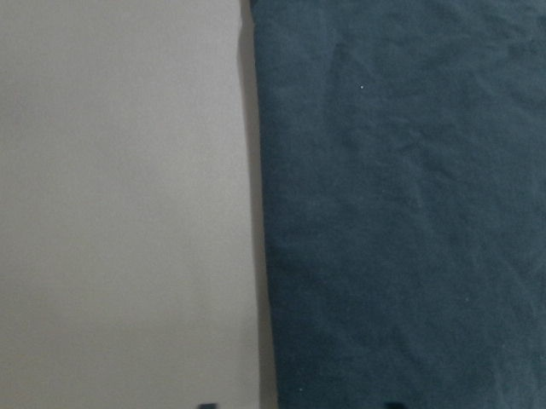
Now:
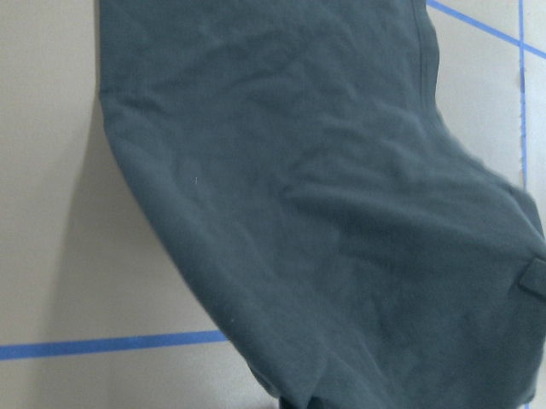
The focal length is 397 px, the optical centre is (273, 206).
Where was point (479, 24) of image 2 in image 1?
out of view
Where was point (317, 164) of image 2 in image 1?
out of view
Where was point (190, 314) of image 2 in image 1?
out of view
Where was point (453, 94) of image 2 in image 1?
out of view
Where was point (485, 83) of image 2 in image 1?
out of view
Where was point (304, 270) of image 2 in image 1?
out of view
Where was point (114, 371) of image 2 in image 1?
out of view
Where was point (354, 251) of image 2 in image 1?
out of view
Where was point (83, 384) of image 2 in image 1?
out of view
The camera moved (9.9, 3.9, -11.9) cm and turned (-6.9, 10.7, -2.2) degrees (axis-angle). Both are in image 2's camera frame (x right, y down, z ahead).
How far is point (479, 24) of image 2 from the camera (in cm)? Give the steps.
Same point in image 1: out of view, so can't triangulate
Depth by eye ≈ 53.5 cm
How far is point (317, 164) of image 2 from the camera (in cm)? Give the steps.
Same point in image 1: out of view, so can't triangulate
Depth by eye ≈ 37.4 cm
